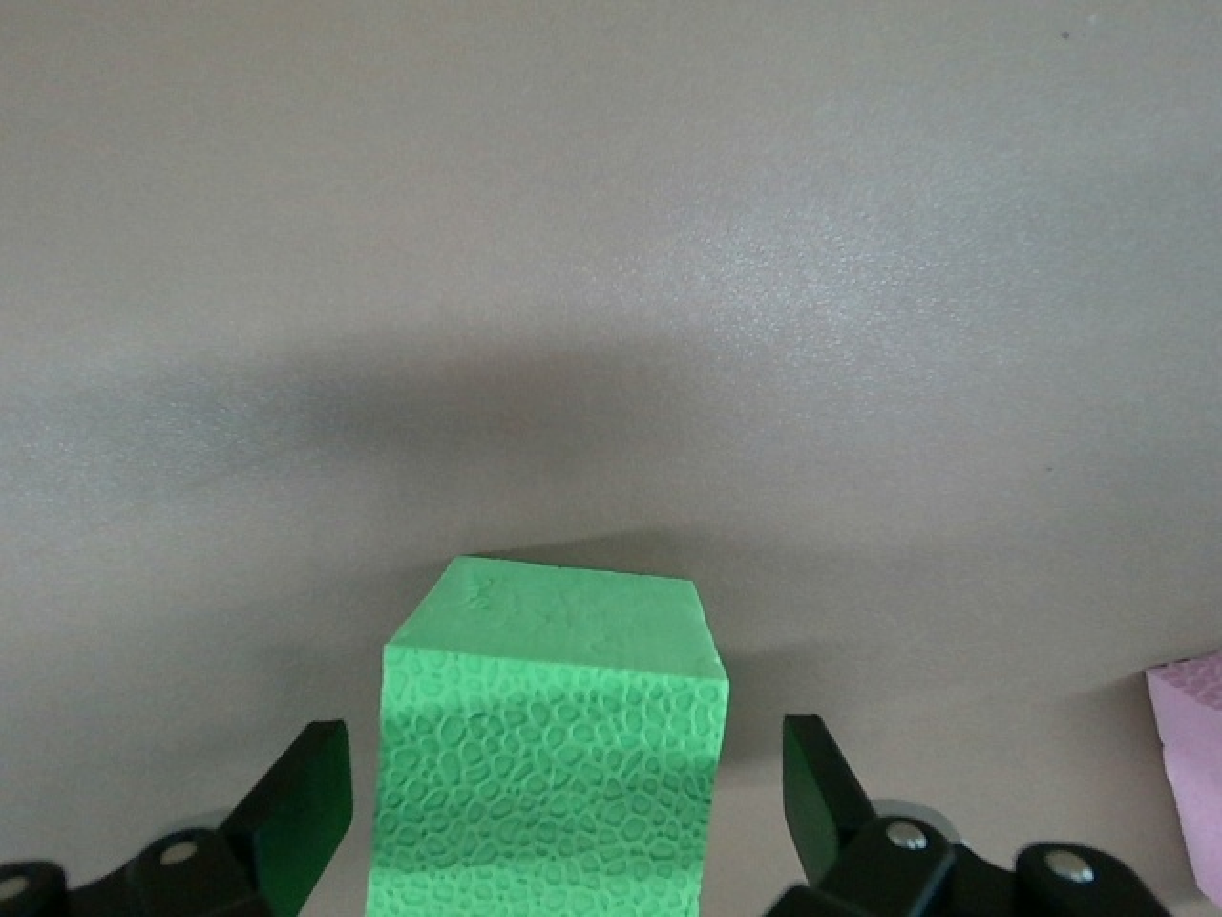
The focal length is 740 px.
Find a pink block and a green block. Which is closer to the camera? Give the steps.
Pink block: pixel (1186, 688), depth ≈ 17.3 cm
Green block: pixel (554, 696), depth ≈ 12.8 cm
Compare the depths: 12.8 < 17.3
Closer: green block
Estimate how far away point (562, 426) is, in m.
0.18
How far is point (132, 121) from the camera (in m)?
0.17
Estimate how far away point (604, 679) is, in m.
0.13
